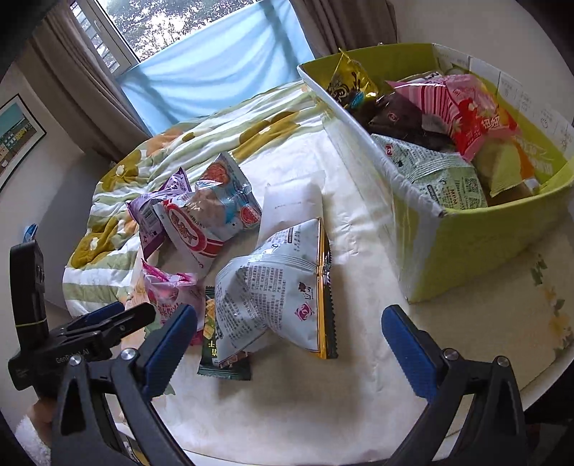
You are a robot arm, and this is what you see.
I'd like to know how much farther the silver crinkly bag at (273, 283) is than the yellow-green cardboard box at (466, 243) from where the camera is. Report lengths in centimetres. 7.6 centimeters.
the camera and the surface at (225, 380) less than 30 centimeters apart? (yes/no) Yes.
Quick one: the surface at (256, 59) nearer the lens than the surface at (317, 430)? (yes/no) No.
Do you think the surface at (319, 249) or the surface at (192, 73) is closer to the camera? The surface at (319, 249).
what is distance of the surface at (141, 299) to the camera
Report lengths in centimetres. 29.9 centimeters.
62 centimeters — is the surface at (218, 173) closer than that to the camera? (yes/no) Yes.
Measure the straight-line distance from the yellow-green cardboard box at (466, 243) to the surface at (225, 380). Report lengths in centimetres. 24.4 centimeters.
